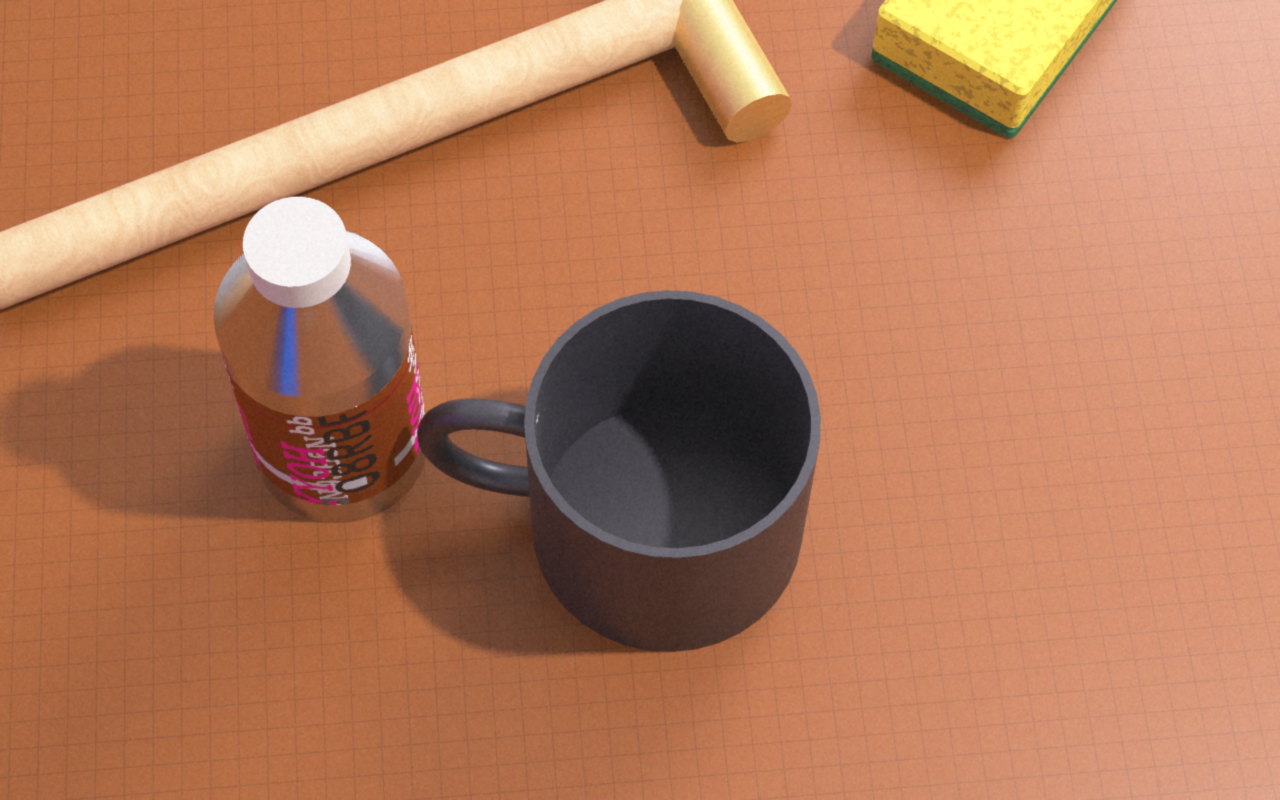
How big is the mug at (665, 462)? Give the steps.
Actual size ≈ 11.4 cm
Edge pixels: (554, 342), (783, 590)
Size in the image = sqrt((783 - 554)^2 + (590 - 342)^2) = 338 px
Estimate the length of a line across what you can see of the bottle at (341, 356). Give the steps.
Actual size ≈ 5.7 cm
Edge pixels: (228, 375), (413, 344)
Size in the image = sqrt((413 - 228)^2 + (375 - 344)^2) = 188 px
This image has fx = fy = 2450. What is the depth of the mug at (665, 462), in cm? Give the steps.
Depth = focal length * actual size / size in the image = 2450 * 11.4 / 338 = 82.6 cm
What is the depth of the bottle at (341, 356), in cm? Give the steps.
Depth = focal length * actual size / size in the image = 2450 * 5.7 / 188 = 74.3 cm
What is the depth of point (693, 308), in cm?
77.4
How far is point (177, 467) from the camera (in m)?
0.831
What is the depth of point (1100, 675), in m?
0.801
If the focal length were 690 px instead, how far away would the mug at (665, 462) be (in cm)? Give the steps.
Depth = focal length * actual size / size in the image = 690 * 11.4 / 338 = 23.3 cm
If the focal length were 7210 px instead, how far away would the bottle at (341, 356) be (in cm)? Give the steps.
Depth = focal length * actual size / size in the image = 7210 * 5.7 / 188 = 218.6 cm
